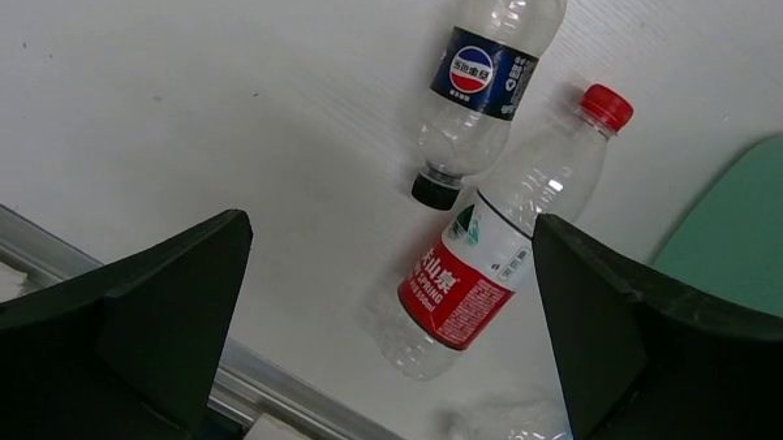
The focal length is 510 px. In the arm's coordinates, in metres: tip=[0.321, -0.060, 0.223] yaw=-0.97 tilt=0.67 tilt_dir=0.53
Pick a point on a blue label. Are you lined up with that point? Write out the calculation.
Blue label: at (485, 76)
Spot straight below the gripper: (383, 124)
Offset right in the image ≈ 0.058 m
Offset up in the image ≈ 0.035 m
Image right, in the arm's axes = (cos(yaw), sin(yaw)) = (cos(-0.97), sin(-0.97)) = (0.565, -0.825)
Image up, in the arm's axes = (-sin(yaw), cos(yaw)) = (0.825, 0.565)
Move = offset right * image right + offset up * image up = 0.058 * (0.565, -0.825) + 0.035 * (0.825, 0.565) = (0.062, -0.028) m
New position = tip + move = (0.321, -0.060) + (0.062, -0.028) = (0.383, -0.088) m
Length of the move = sqrt(0.062^2 + (-0.028)^2) = 0.068 m
Lined up (within 0.02 m)? 0.068 >= 0.02, so no
